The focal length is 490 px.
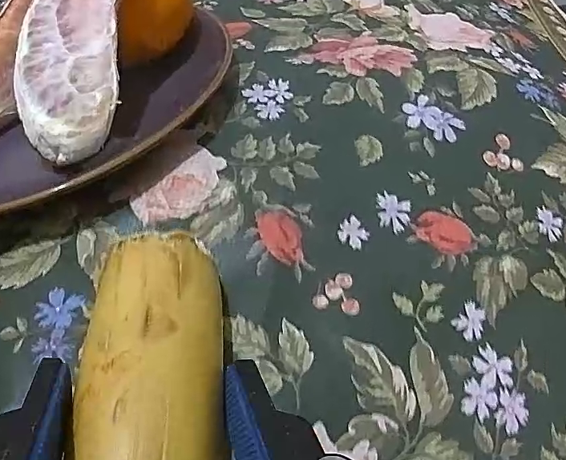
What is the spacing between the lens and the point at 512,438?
0.14 meters

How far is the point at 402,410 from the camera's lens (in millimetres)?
139

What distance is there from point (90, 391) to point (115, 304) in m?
0.02

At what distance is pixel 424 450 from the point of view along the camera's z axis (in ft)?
0.44

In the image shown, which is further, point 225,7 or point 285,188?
point 225,7

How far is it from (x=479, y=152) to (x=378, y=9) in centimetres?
13.4

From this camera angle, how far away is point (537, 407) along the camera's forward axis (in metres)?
0.14

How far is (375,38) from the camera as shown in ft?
0.87

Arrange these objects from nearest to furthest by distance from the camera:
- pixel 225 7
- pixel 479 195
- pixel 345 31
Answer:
1. pixel 479 195
2. pixel 345 31
3. pixel 225 7

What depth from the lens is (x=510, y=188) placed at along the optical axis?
197 millimetres

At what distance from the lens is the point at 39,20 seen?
17.9cm

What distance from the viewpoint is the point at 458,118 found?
0.21m

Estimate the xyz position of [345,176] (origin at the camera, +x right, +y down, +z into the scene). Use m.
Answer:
(0.024, -0.020, 0.187)

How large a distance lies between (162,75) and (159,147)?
5.4cm

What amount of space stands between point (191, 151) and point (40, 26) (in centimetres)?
8.5

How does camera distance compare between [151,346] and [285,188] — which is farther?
[285,188]

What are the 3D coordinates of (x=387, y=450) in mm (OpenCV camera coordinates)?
(33, 62, 132)

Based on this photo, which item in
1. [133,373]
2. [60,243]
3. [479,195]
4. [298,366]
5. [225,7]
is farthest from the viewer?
[225,7]

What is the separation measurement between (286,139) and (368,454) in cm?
12.1

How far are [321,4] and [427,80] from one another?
104mm

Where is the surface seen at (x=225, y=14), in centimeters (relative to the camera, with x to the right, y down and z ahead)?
(-2.9, -13.4, 28.9)

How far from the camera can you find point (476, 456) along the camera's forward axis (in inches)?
5.25
